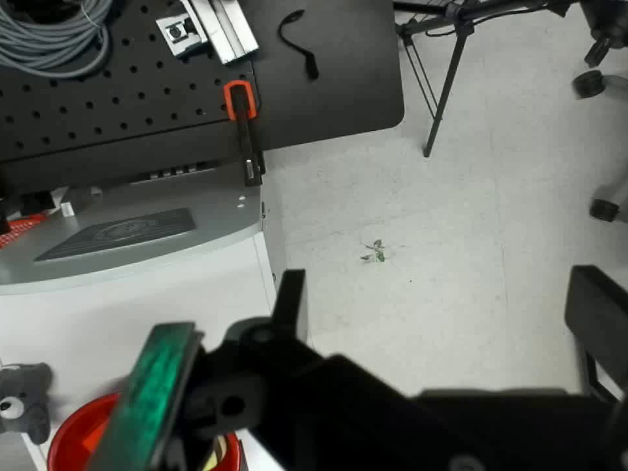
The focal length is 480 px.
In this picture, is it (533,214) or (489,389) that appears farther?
(489,389)

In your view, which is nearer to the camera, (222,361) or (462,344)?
(222,361)

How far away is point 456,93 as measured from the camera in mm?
1218

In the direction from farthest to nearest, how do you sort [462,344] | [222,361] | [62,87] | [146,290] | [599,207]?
[462,344], [599,207], [62,87], [146,290], [222,361]

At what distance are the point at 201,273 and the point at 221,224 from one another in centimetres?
4.9

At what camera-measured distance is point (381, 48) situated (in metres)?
0.506

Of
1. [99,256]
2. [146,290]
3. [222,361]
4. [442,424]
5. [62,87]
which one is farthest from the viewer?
[62,87]

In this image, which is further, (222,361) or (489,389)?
(489,389)

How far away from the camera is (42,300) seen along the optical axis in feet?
1.419

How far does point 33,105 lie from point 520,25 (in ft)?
3.690

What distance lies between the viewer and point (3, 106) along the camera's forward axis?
0.491 meters

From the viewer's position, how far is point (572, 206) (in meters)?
1.346

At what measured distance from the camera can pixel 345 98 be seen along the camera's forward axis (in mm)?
519

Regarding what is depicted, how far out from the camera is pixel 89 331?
446 millimetres

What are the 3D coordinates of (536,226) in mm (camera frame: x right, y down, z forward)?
(650, -26, 1357)

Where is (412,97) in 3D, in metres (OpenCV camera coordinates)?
(0.252, -0.352, 1.210)

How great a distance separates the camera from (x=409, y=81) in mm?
1190

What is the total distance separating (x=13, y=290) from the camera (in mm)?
380

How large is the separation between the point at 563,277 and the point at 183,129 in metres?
1.302

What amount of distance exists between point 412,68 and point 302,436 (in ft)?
3.895

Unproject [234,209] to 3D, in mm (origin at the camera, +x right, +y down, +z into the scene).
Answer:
(-76, -25, 469)

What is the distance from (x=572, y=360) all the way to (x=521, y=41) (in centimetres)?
102.1

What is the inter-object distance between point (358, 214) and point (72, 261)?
0.949m
